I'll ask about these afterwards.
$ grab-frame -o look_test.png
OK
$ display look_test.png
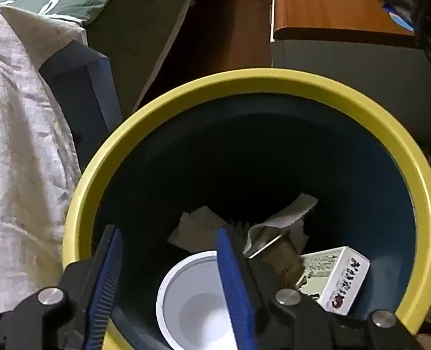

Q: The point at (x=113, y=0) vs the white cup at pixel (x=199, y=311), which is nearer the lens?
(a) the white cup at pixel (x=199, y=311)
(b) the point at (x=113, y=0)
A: (a)
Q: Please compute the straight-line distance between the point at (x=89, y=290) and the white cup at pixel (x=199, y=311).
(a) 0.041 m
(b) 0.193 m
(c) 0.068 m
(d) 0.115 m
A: (b)
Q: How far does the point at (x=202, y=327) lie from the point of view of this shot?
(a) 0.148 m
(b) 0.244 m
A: (b)
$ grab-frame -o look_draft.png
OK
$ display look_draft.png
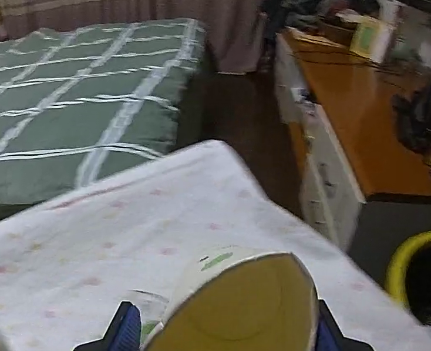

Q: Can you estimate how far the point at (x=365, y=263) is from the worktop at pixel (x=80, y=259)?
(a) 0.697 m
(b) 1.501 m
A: (a)
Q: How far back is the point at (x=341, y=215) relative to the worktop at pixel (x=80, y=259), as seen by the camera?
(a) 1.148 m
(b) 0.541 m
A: (b)
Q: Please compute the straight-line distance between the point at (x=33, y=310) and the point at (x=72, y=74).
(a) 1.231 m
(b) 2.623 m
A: (a)
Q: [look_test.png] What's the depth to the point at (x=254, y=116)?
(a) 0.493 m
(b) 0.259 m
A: (b)
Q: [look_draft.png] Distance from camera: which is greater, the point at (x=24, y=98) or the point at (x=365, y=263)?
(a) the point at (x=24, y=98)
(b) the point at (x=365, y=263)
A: (a)
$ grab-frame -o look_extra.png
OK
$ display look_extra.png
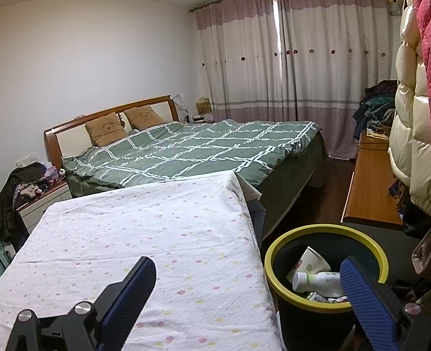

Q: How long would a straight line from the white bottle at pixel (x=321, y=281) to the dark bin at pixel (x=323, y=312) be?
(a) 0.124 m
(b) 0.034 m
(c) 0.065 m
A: (a)
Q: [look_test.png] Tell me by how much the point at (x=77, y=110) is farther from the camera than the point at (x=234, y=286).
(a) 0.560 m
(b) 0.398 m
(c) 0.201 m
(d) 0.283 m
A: (b)
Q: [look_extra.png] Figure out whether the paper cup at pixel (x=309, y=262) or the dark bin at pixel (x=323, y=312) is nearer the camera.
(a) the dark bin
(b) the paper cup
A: (a)
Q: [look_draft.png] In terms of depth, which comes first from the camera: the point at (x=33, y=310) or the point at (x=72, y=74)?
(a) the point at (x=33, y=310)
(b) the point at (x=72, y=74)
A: (a)
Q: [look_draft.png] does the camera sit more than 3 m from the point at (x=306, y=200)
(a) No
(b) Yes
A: (a)
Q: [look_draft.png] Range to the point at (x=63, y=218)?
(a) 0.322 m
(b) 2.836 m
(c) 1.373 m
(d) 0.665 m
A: (a)
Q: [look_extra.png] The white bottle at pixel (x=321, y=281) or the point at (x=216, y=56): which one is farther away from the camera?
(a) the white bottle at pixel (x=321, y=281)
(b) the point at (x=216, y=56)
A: (b)
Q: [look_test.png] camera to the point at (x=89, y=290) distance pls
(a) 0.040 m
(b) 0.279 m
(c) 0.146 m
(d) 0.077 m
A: (d)
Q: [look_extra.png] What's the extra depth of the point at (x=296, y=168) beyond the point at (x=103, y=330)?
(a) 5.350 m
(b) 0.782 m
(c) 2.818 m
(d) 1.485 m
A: (d)
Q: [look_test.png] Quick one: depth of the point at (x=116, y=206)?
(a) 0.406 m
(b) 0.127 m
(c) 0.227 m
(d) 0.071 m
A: (c)
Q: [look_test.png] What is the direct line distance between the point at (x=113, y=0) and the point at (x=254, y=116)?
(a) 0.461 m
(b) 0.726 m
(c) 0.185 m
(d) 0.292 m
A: (b)
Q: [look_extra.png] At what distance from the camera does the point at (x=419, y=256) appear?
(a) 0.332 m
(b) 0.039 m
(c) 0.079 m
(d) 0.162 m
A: (a)
